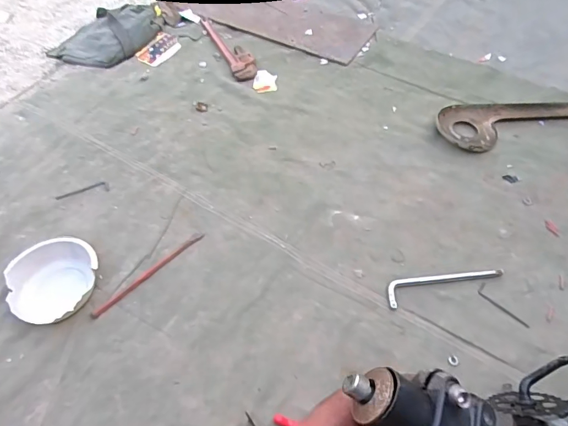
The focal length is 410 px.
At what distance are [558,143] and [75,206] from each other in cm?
123.6

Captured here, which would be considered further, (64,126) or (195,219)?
(64,126)

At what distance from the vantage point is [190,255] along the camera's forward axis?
2.918 ft

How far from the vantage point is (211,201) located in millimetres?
966

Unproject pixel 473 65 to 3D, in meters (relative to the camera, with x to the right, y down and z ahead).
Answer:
(0.585, -0.457, 1.254)

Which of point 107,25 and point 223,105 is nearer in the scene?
point 223,105

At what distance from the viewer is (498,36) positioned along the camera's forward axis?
134.3cm

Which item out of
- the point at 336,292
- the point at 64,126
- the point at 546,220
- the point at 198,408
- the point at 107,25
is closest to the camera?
the point at 198,408

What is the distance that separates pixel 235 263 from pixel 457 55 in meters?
0.97

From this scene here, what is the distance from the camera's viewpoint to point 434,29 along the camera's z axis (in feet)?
4.44

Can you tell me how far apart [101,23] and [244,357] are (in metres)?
1.20

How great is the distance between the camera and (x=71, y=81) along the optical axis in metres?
1.21

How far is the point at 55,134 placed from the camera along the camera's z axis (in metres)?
1.08

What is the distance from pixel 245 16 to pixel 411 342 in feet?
3.92

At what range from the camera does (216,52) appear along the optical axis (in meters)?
1.28

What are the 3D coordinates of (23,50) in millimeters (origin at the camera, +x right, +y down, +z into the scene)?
(-833, -520, 1296)

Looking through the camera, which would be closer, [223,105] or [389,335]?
[389,335]

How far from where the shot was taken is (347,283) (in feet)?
2.78

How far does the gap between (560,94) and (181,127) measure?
3.605 feet

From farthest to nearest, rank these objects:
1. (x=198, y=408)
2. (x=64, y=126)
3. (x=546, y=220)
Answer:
(x=64, y=126), (x=546, y=220), (x=198, y=408)

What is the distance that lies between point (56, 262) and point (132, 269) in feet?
0.49

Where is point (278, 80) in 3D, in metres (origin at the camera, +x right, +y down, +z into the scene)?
(-0.017, -0.401, 1.223)

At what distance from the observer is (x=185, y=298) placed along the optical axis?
0.84 metres
